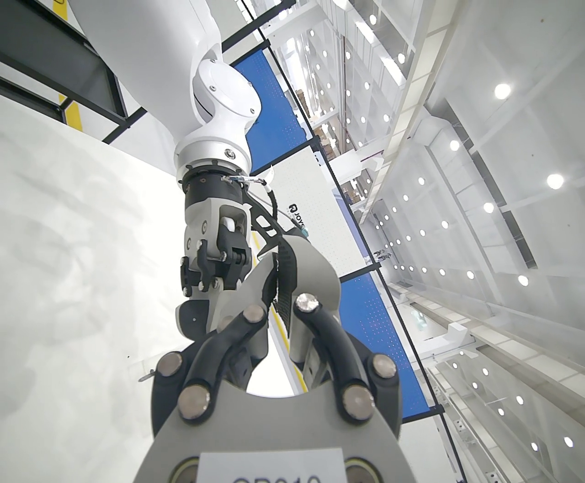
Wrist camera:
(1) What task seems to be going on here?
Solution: Unclear; no object is visibly being handled
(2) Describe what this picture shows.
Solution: A wrist-camera view looks along a grey and black robotic gripper toward a white robot arm beside a pale surface, with blue and white panels and a bright ceiling full of lights in a large indoor hall.
(3) The surface at (x=479, y=110) — depth, in feet? Leave out the unit.
Solution: 7.4
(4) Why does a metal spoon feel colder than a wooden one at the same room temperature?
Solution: Metal conducts heat away from your hand faster than wood does.
(5) Say the depth of the surface at (x=144, y=140). (in feet) Leave out the unit.
Solution: 4.7
(6) How far does the camera sit from the surface at (x=409, y=251), in feet? Leave out the unit.
Solution: 16.0
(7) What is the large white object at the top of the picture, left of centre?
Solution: A robot arm
